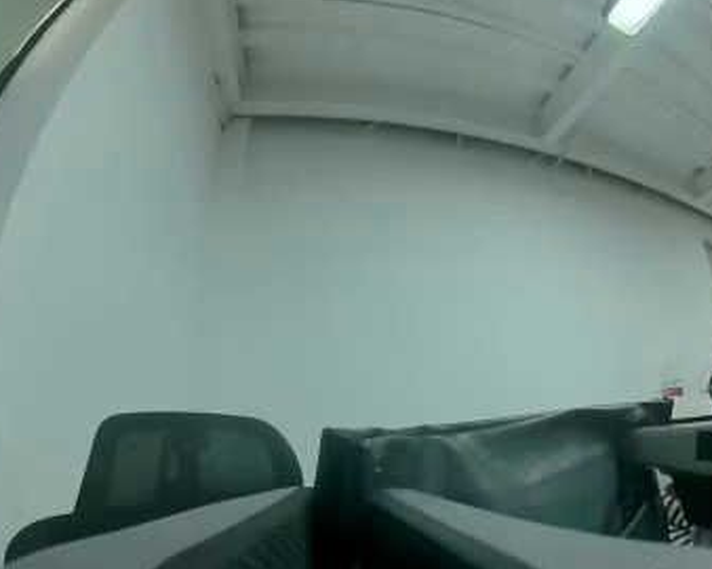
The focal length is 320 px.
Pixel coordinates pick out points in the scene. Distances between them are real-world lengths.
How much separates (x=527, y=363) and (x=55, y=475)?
1.959 metres

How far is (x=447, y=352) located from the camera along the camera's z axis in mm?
1556

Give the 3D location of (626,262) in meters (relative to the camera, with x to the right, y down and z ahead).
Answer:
(1.978, -0.223, 1.999)

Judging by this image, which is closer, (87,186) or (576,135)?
(87,186)

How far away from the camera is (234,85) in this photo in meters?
1.566

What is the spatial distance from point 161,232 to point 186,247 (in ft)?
0.839

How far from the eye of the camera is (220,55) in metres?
1.388

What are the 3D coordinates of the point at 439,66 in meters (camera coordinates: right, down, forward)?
(0.487, -1.276, 1.708)

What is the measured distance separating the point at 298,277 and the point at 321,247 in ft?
0.659

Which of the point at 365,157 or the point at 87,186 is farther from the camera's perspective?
the point at 365,157

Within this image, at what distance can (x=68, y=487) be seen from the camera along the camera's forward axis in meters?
0.447

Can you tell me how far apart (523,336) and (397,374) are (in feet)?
2.517

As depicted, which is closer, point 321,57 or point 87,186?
point 87,186

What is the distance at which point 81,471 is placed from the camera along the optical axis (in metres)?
0.501

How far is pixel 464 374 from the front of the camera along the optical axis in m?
1.533

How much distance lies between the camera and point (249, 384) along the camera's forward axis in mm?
1360

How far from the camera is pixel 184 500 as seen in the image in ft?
1.236
